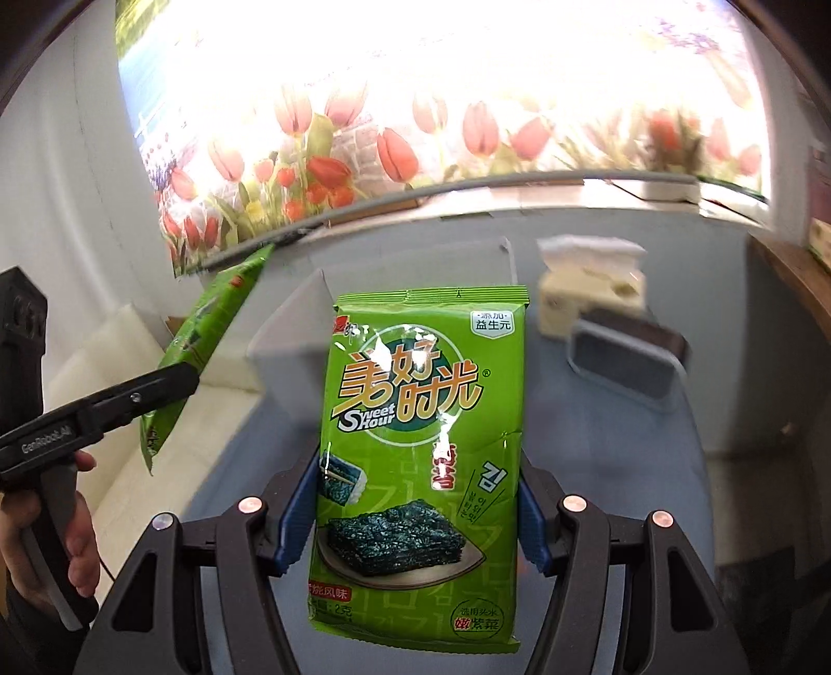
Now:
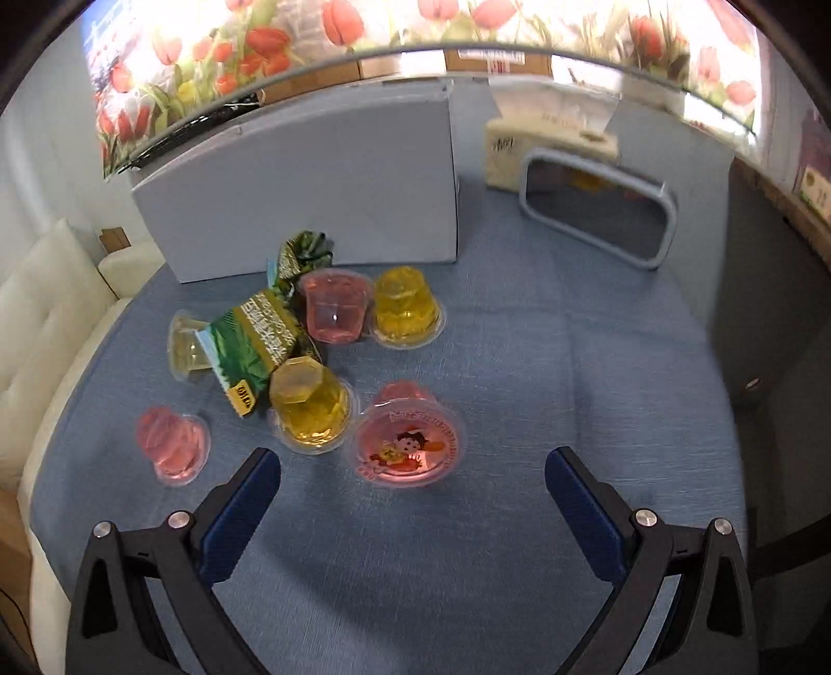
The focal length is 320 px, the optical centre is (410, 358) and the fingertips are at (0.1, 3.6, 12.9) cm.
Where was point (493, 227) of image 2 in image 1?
[547, 387]
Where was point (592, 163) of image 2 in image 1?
[621, 335]
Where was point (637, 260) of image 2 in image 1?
[654, 403]
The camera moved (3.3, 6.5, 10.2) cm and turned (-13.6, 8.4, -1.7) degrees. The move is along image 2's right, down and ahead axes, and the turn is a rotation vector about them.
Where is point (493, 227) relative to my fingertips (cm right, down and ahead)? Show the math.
In image 1: (547, 387)
Lens distortion: too large to triangulate
Depth by eye ≈ 25.2 cm
Right of the camera ≈ 7.2 cm
Down from the camera ≈ -11.3 cm
Offset = (right, down, depth) - fingertips = (7.2, -11.3, 25.2) - (0.1, 3.6, 12.9) = (7.1, -14.9, 12.3) cm
Between the fingers? no
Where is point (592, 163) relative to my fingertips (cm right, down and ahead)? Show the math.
In image 1: (621, 335)
Lens distortion: too large to triangulate
Depth by eye ≈ 18.3 cm
Right of the camera ≈ 14.1 cm
Down from the camera ≈ -15.1 cm
Offset = (right, down, depth) - fingertips = (14.1, -15.1, 18.3) - (0.1, 3.6, 12.9) = (14.0, -18.7, 5.4) cm
Between the fingers? no
